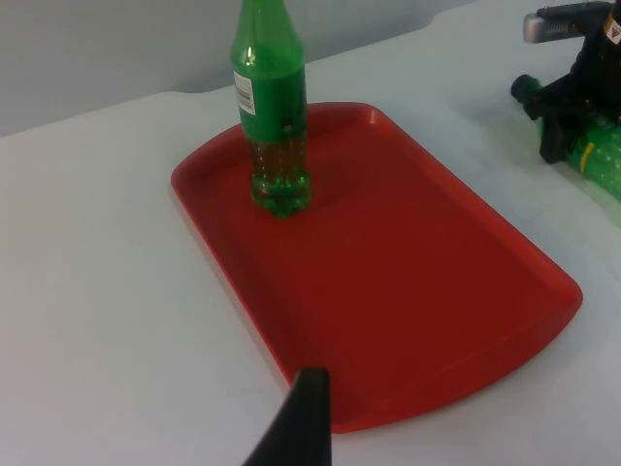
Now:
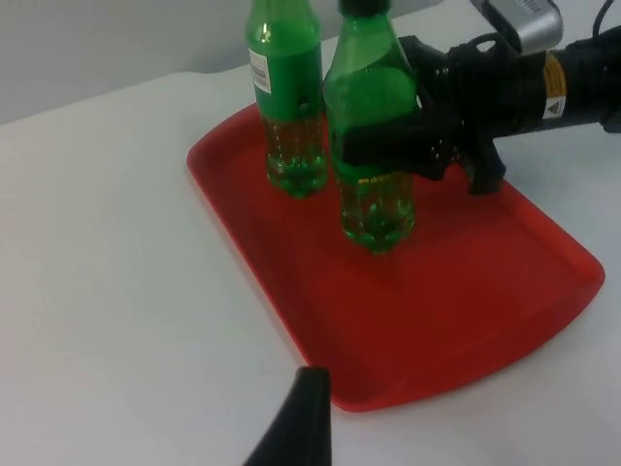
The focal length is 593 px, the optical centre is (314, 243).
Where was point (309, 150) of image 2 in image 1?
[292, 171]
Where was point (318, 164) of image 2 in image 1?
[302, 184]
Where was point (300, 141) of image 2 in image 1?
[284, 162]
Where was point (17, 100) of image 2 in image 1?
[1, 119]
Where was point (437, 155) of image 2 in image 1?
moved
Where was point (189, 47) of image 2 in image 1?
[174, 67]
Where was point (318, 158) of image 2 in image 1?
[302, 179]
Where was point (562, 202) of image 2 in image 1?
[541, 223]
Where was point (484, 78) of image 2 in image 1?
moved
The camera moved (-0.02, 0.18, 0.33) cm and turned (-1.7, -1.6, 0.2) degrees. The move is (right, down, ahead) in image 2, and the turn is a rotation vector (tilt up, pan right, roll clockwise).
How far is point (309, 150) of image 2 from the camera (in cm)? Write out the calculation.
In image 1: (292, 171)
Lens distortion: small
Corrected for the turn = (292, 171) rotated by (1.7, 1.6, -0.2) degrees = (308, 153)
Parallax in y = 153 − 150 = 3 px, too small to triangulate
Depth ≈ 55.3 cm
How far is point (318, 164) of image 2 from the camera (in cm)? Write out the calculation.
In image 1: (302, 184)
Lens distortion: small
Corrected for the turn = (302, 184) rotated by (1.7, 1.6, -0.2) degrees = (318, 166)
Parallax in y = 166 − 164 = 2 px, too small to triangulate
Depth ≈ 57.2 cm
